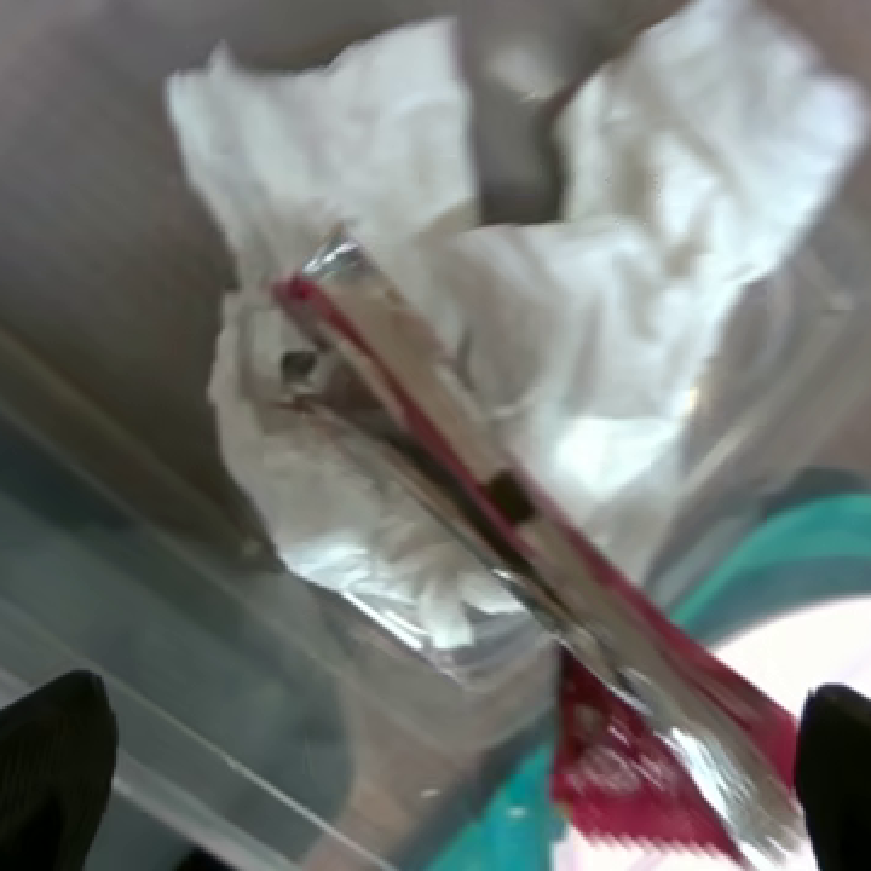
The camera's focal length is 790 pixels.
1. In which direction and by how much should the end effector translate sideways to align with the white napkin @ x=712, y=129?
56 mm to the right
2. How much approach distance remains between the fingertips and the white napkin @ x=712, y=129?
112 mm
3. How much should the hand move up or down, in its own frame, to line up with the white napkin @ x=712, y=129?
58 mm up
